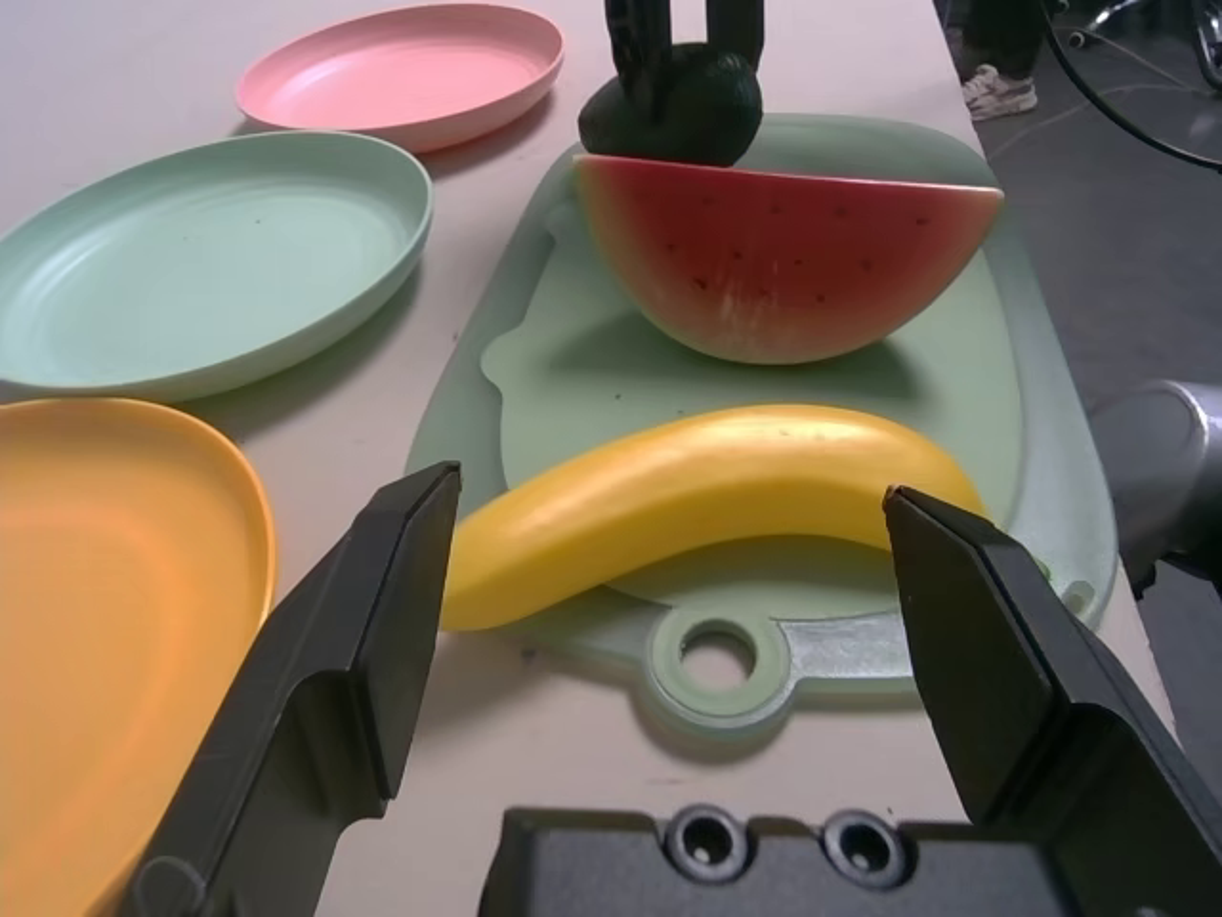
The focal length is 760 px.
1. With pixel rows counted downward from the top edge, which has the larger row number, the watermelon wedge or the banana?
the banana
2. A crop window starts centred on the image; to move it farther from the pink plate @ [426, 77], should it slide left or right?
right
